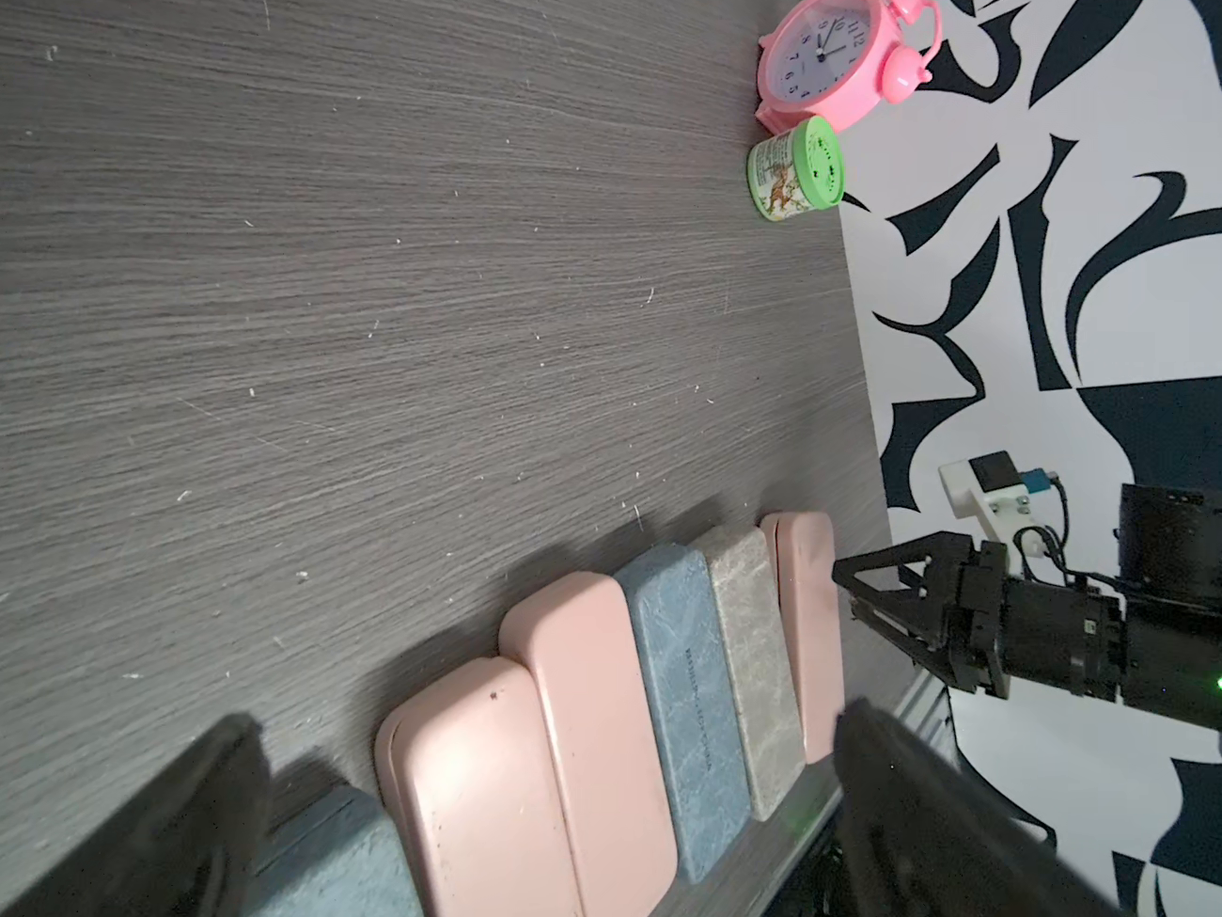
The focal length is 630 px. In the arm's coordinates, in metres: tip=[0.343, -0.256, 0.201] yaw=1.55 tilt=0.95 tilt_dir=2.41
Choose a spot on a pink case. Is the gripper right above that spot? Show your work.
Pink case: at (567, 632)
Spot straight below the gripper: (203, 622)
Offset right in the image ~ 0.153 m
Offset up in the image ~ -0.016 m
Image right, in the arm's axes = (cos(yaw), sin(yaw)) = (cos(1.55), sin(1.55)) = (0.021, 1.000)
Image up, in the arm's axes = (-sin(yaw), cos(yaw)) = (-1.000, 0.021)
Move = offset right * image right + offset up * image up = 0.153 * (0.021, 1.000) + (-0.016) * (-1.000, 0.021) = (0.019, 0.153) m
Target = tip + move = (0.343, -0.256) + (0.019, 0.153) = (0.362, -0.103) m
Distance to move = sqrt(0.019**2 + 0.153**2) = 0.154 m
Lined up (within 0.02 m)? 0.154 >= 0.02, so no
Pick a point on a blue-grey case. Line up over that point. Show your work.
Blue-grey case: at (667, 589)
Spot straight below the gripper: (203, 622)
Offset right in the image ~ 0.229 m
Offset up in the image ~ -0.001 m
Image right, in the arm's axes = (cos(yaw), sin(yaw)) = (cos(1.55), sin(1.55)) = (0.021, 1.000)
Image up, in the arm's axes = (-sin(yaw), cos(yaw)) = (-1.000, 0.021)
Move = offset right * image right + offset up * image up = 0.229 * (0.021, 1.000) + (-0.001) * (-1.000, 0.021) = (0.006, 0.229) m
Target = tip + move = (0.343, -0.256) + (0.006, 0.229) = (0.349, -0.027) m
Distance to move = sqrt(0.006**2 + 0.229**2) = 0.229 m
Lined up already (within 0.02 m)? 0.229 >= 0.02, so no
